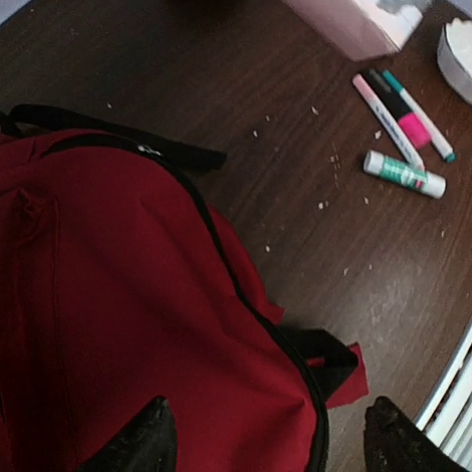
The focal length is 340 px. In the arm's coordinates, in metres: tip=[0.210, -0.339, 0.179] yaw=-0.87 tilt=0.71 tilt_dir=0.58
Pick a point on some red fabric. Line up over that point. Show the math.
Red fabric: at (111, 310)
Going straight down, the gripper lands at: (255, 384)
Error right in the image ≈ -0.087 m
Error up in the image ≈ 0.036 m
Image right, in the arm's axes = (cos(yaw), sin(yaw)) = (cos(-0.87), sin(-0.87)) = (0.645, -0.764)
Image up, in the arm's axes = (-sin(yaw), cos(yaw)) = (0.764, 0.645)
Move = error right × image right + error up × image up = -0.087 × (0.645, -0.764) + 0.036 × (0.764, 0.645) = (-0.029, 0.090) m
New position = tip + move = (0.210, -0.339) + (-0.029, 0.090) = (0.181, -0.249) m
Distance to move = √((-0.029)² + 0.090²) = 0.095 m
Already lined up (within 0.02 m)? 0.095 ≥ 0.02, so no
